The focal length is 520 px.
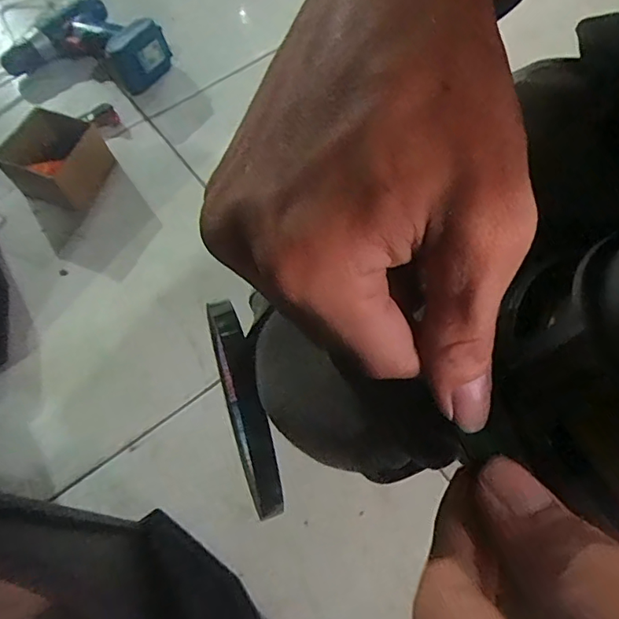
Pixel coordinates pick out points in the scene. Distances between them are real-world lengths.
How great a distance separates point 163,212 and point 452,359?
596mm

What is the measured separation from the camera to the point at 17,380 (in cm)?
57.9

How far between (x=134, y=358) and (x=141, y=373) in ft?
0.06

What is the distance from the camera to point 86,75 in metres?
0.80

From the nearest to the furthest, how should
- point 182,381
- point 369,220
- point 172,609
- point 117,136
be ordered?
point 369,220 < point 172,609 < point 182,381 < point 117,136

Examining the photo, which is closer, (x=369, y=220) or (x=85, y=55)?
(x=369, y=220)

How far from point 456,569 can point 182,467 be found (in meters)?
0.45

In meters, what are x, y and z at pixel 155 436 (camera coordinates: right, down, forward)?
(-0.158, 0.130, 0.551)

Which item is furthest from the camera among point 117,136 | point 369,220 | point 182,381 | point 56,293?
point 117,136

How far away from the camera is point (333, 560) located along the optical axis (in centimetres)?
49.3

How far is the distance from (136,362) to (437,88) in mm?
522

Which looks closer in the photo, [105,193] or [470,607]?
[470,607]

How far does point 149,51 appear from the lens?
738 millimetres

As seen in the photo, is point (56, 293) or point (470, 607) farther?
point (56, 293)

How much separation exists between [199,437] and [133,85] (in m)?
0.52

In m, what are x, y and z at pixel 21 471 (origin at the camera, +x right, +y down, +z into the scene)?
(-0.289, 0.162, 0.547)

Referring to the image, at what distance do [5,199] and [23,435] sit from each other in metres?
0.31

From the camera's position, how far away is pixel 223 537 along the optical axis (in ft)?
1.64

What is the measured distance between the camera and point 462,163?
0.12 m

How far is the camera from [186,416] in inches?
22.05

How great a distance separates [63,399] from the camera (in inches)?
22.59

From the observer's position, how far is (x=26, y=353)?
58.4 centimetres

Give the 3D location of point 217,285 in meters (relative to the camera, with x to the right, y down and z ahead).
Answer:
(-0.108, -0.030, 0.620)
